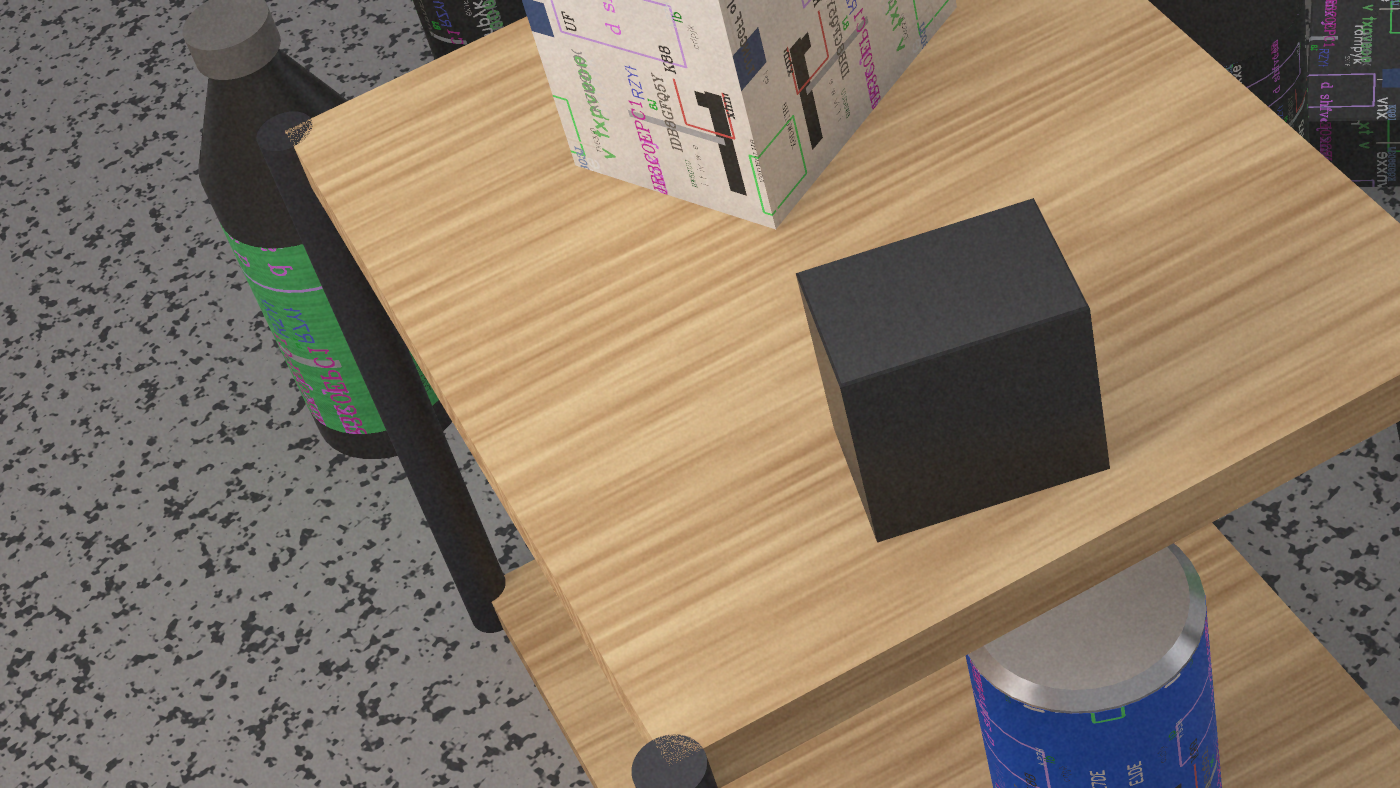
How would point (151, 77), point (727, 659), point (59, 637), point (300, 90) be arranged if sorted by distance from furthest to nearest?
point (151, 77)
point (59, 637)
point (300, 90)
point (727, 659)

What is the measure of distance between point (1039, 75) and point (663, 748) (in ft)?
0.745

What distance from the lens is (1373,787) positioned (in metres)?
0.743

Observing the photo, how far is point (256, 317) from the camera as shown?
3.318 ft

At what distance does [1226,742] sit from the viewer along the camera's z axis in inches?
30.09

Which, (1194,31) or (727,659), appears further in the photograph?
(1194,31)

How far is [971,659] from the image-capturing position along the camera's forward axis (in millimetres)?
660

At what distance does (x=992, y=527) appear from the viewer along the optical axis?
0.562 metres

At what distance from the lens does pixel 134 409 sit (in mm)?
989

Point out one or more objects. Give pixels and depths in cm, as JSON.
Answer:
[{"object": "block", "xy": [957, 368], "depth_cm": 53.1}]

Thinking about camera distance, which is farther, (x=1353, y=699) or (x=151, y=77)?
(x=151, y=77)

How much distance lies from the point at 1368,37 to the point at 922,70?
13.01 inches

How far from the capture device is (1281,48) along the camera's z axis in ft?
2.560

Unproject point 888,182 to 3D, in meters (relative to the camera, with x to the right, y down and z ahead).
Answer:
(0.049, -0.055, 0.646)

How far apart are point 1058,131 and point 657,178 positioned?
0.106 metres

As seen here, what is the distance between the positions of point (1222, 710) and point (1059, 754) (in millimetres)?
132

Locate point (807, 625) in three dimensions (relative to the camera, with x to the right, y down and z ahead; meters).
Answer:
(0.024, 0.052, 0.554)

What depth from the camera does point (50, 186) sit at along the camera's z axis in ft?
3.601
